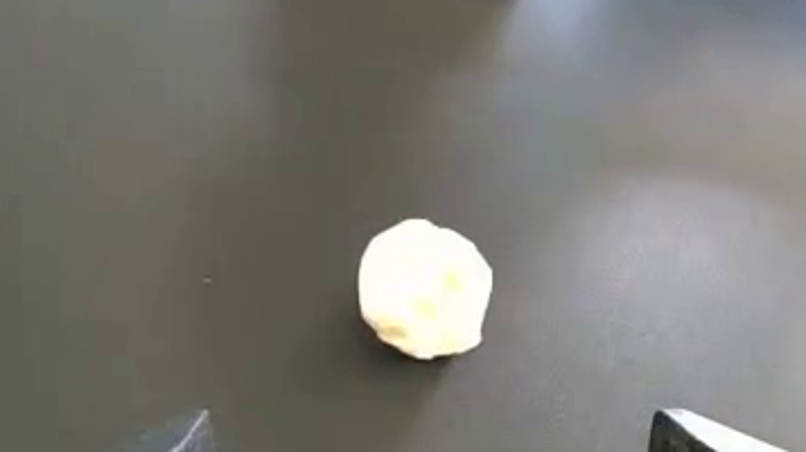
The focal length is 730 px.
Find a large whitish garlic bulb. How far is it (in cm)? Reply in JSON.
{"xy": [425, 276], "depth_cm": 17.2}
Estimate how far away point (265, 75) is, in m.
0.260
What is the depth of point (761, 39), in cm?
37.0
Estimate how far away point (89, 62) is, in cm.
24.4
